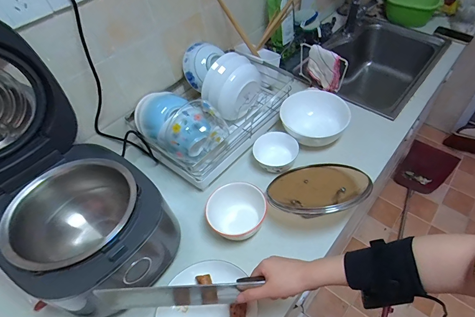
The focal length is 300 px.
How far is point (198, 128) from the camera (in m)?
0.680
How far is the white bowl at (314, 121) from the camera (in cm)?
86.4
